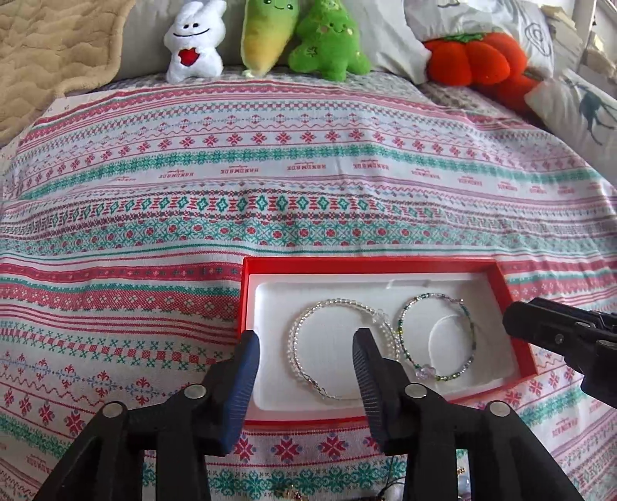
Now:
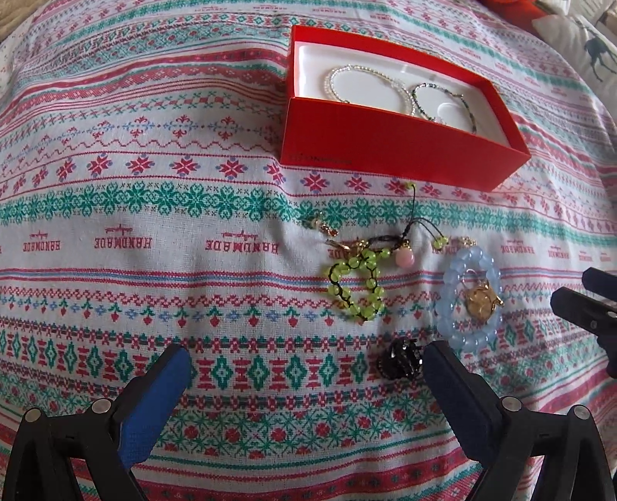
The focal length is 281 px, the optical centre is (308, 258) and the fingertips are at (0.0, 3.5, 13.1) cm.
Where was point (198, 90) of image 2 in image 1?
[155, 338]
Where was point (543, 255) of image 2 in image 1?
[546, 439]
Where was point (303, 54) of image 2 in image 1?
[261, 295]
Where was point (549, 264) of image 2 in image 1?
[553, 443]
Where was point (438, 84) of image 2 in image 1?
[432, 290]
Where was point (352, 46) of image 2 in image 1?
[324, 270]
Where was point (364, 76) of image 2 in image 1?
[339, 312]
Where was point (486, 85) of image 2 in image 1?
[493, 269]
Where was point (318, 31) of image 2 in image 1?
[279, 259]
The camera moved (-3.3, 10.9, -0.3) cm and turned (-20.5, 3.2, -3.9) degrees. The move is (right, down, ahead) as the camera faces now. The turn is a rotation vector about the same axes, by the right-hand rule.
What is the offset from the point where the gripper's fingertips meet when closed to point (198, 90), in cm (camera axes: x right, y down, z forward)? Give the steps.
In image 1: (155, 338)
Lens distortion: too large to triangulate
Depth by eye ~ 16.7 cm
Right of the camera ~ -8.0 cm
Down from the camera ~ -12.3 cm
Offset = (right, down, depth) - fingertips = (-8.0, -12.3, 16.7) - (0.0, 3.5, 13.1) = (-8.0, -15.8, 3.6) cm
Would the fingertips close on that exact spot? no
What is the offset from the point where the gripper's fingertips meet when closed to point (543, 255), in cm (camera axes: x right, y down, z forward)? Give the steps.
In image 1: (546, 439)
Lens distortion: too large to triangulate
Depth by eye ~ 19.2 cm
Right of the camera ~ 21.7 cm
Down from the camera ~ -0.3 cm
Offset = (right, down, depth) - fingertips = (21.7, -0.3, 19.2) - (0.0, 3.5, 13.1) = (21.7, -3.8, 6.1) cm
Would the fingertips close on that exact spot? no
